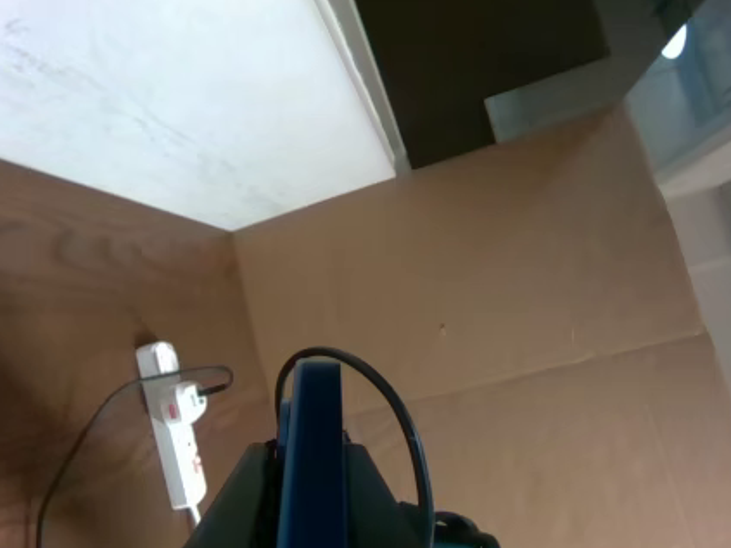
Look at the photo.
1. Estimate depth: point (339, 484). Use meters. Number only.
0.075
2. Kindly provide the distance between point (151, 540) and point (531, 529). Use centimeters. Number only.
65.0
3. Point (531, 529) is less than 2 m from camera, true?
yes
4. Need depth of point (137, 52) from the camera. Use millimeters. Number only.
435
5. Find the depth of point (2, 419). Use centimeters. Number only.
45.9
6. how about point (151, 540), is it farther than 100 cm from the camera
no
